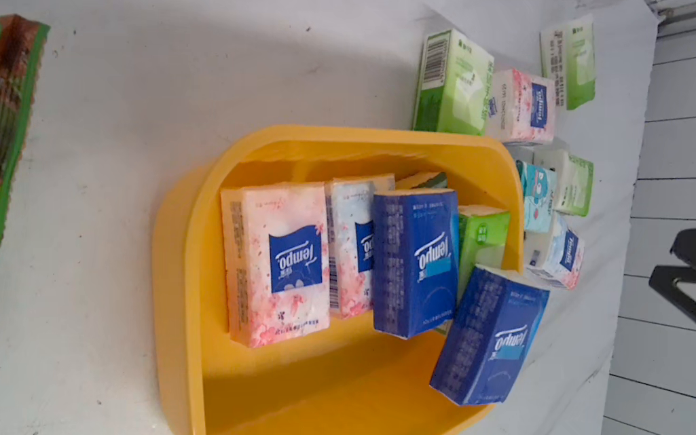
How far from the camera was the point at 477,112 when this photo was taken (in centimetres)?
34.8

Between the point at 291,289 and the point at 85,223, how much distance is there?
101mm

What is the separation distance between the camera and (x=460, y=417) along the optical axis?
29.1cm

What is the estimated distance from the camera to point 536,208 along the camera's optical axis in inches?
16.56

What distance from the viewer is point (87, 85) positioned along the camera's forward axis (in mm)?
181

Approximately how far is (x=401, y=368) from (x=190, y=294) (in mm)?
204

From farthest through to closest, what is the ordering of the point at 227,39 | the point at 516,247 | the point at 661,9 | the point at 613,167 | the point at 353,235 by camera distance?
the point at 661,9 → the point at 613,167 → the point at 516,247 → the point at 353,235 → the point at 227,39

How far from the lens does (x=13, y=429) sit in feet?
0.534

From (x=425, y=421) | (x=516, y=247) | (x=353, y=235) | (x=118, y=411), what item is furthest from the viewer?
(x=516, y=247)

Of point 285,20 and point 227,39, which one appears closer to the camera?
point 227,39

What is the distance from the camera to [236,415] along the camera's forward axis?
0.795ft

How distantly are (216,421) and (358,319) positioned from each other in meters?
0.114

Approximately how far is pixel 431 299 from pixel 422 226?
39 millimetres

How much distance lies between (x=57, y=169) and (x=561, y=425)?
0.613m

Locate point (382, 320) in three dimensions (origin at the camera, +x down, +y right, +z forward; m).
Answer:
(0.054, 0.018, 0.261)

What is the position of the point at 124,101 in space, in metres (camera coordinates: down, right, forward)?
(-0.049, -0.100, 0.193)

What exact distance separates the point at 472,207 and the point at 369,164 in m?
0.071

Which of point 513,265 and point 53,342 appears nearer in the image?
point 53,342

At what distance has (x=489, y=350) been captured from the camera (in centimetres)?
26.9

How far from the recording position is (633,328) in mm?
731

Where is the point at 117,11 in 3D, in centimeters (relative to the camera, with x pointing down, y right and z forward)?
(-8.5, -10.1, 19.0)

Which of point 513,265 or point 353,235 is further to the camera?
point 513,265

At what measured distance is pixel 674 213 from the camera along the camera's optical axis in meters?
0.725
